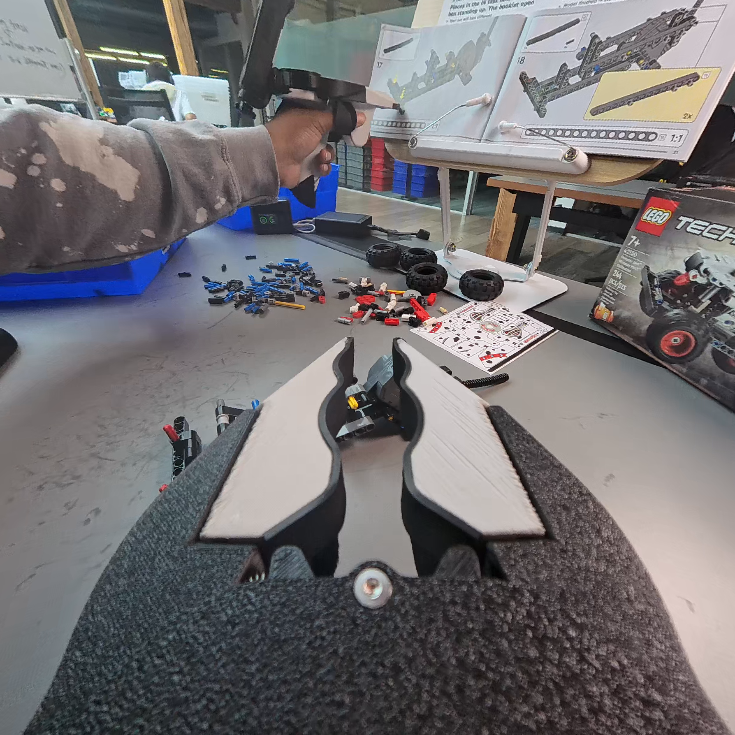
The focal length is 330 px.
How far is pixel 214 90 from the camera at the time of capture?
374.9 cm

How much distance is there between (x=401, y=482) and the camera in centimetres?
21.2

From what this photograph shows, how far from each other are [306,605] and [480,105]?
1.631 feet

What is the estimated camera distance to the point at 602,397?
0.282m

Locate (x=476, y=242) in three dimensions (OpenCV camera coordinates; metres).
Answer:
(1.015, -1.146, 3.056)

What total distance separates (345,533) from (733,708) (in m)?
0.176

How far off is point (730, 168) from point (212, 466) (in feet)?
8.277

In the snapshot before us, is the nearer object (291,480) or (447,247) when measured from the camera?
(291,480)

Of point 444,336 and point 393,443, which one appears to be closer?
point 393,443

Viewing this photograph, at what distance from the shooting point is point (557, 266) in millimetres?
2570

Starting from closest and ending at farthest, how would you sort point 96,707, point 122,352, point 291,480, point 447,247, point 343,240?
point 96,707 → point 291,480 → point 122,352 → point 447,247 → point 343,240

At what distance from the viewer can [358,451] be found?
0.232m

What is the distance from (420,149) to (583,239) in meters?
3.612

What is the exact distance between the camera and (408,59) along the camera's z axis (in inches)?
17.27

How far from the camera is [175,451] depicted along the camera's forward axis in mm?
218

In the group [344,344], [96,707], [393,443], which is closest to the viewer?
[96,707]

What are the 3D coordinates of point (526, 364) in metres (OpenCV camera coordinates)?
(0.156, -0.002, 0.320)

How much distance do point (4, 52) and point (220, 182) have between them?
7.654 ft

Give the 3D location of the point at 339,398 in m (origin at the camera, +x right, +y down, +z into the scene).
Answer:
(-0.008, 0.010, 0.102)

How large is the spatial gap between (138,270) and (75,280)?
6.6 cm

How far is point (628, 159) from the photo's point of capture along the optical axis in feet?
1.020

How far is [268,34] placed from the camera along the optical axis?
352 millimetres

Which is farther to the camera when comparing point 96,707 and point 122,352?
point 122,352
